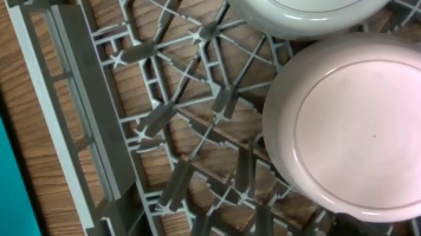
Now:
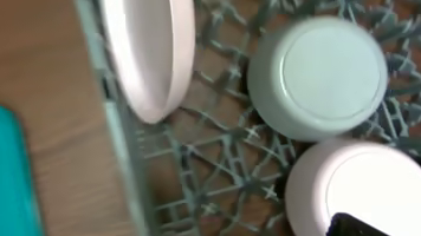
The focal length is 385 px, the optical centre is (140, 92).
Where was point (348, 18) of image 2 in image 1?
out of view
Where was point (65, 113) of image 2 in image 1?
hidden
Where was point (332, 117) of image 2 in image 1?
[315, 9]
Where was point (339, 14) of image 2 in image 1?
out of view
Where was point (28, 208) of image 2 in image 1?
out of view
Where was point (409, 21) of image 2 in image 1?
out of view
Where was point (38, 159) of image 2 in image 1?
out of view
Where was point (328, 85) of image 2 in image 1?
out of view
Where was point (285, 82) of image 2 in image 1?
out of view
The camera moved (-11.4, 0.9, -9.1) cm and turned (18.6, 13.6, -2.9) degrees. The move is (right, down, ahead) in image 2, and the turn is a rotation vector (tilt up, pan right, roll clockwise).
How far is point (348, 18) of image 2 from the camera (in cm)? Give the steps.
In image 1: out of view, so can't triangulate
Depth ≈ 40.9 cm
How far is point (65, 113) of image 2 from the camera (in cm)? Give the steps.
In image 1: hidden, so can't triangulate
Depth ≈ 42.0 cm
